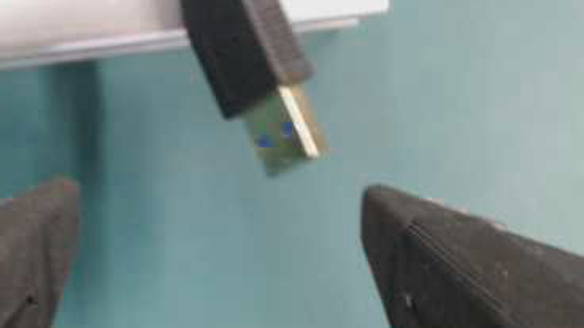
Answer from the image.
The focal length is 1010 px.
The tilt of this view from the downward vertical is 14 deg.
